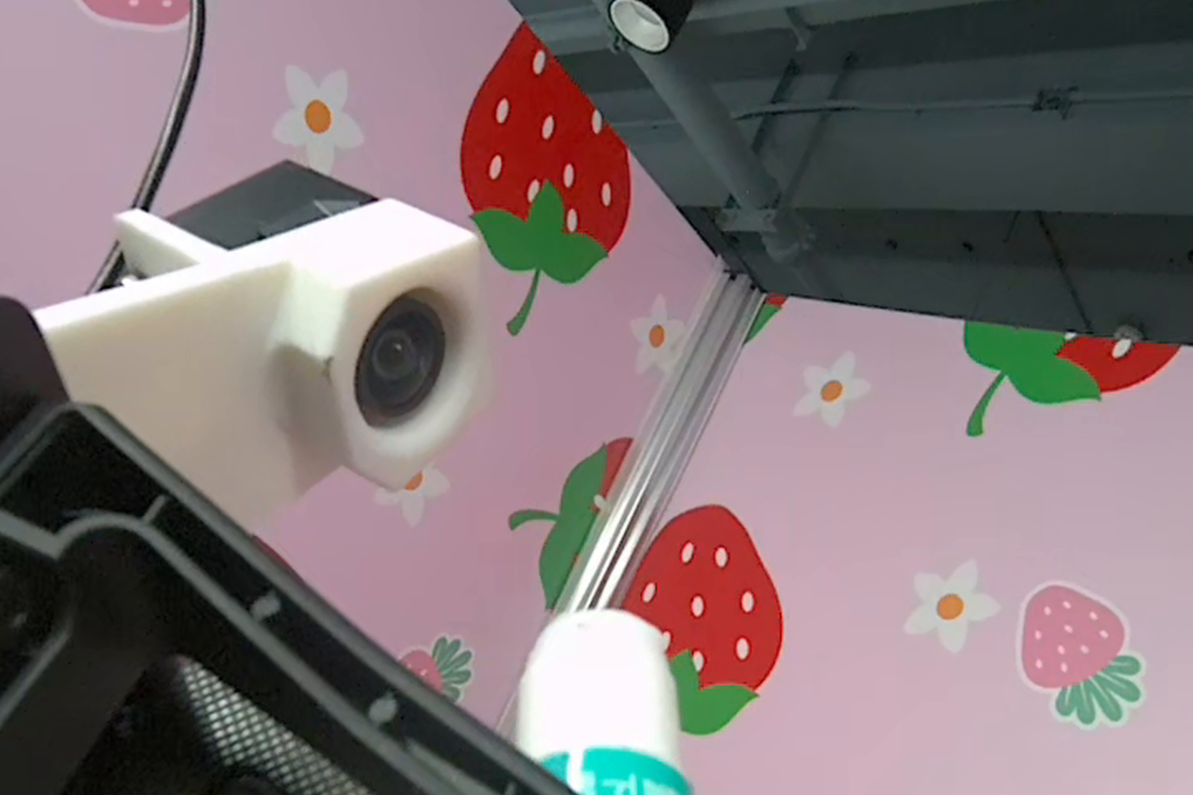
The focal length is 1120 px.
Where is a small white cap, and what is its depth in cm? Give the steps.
Location: (601, 669)
Edge pixels: (521, 681), (675, 690)
Apparent span = √((675 - 521)² + (690 - 681)²) = 154 px
True span ≈ 1.6 cm
Depth = focal length × true span / apparent span = 1120 × 1.6 / 154 = 11.6 cm
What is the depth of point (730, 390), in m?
0.91
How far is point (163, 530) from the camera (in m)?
0.11
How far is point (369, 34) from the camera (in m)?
0.67
